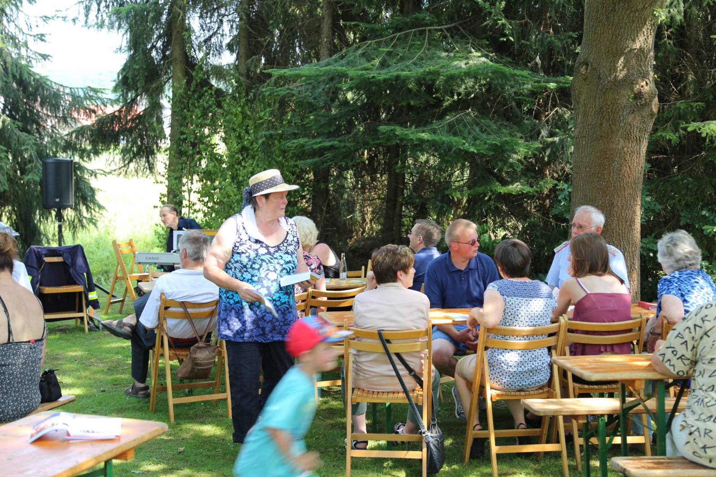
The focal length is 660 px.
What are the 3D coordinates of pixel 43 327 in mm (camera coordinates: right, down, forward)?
(-1719, 489, 3616)

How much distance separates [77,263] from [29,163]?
18.0ft

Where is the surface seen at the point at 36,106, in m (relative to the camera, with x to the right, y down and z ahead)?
(-6.49, -2.67, 13.34)

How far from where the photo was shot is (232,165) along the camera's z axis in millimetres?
12071

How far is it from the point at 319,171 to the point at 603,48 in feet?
21.5

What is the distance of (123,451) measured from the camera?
2364mm

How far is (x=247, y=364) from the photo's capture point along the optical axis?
374 centimetres

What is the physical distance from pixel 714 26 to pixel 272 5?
750 centimetres

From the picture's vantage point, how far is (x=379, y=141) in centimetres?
896

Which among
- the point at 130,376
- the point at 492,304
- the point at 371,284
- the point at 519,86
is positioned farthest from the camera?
the point at 519,86

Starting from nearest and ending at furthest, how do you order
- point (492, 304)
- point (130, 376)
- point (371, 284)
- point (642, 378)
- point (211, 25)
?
point (642, 378) < point (492, 304) < point (371, 284) < point (130, 376) < point (211, 25)

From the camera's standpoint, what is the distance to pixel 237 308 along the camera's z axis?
12.2 feet

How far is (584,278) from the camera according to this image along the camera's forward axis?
13.1ft

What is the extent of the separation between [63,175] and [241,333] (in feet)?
24.5

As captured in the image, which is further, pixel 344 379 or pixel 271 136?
pixel 271 136

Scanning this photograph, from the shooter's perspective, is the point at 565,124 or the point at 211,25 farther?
the point at 211,25

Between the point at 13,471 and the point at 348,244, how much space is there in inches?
396

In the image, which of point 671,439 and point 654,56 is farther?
point 654,56

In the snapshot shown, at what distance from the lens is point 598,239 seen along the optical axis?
3.97 m

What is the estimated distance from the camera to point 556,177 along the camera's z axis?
9.33 m

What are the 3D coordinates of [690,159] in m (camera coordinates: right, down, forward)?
(4.51, -1.08, 8.99)

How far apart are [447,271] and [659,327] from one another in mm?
1535

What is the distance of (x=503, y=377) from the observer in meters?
3.88
